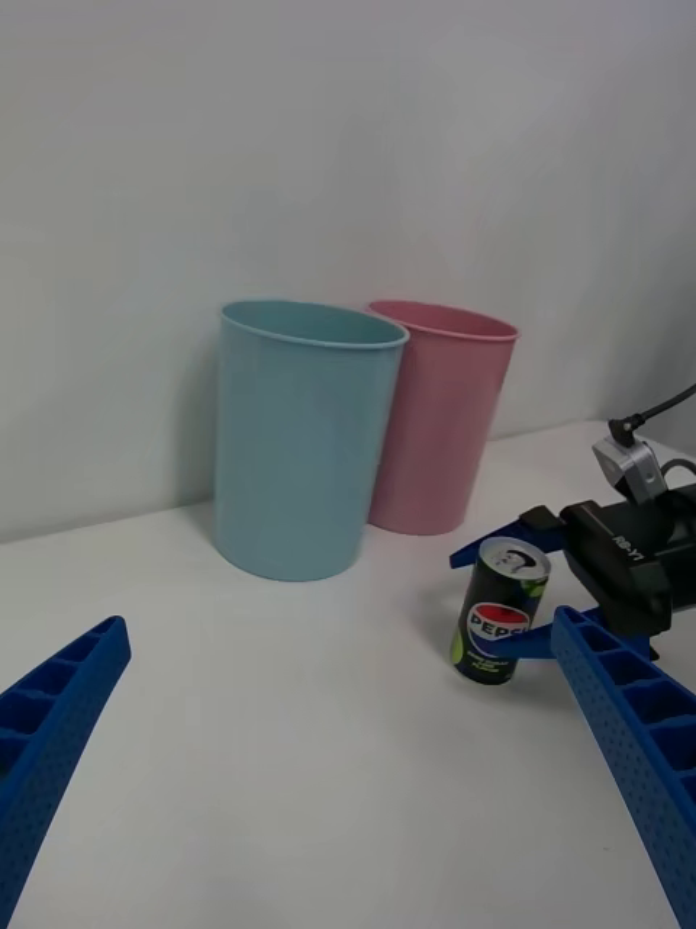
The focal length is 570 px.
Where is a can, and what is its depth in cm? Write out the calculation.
Location: (506, 588)
Endpoints: (479, 682), (520, 541)
Apparent size = sqrt((520 - 479)**2 + (682 - 541)**2) = 147 px
True size ~ 10.8 cm
Depth = focal length * true size / apparent size = 570 * 10.8 / 147 = 41.9 cm
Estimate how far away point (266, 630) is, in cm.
43.5
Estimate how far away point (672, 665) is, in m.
0.460
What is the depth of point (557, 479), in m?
0.791
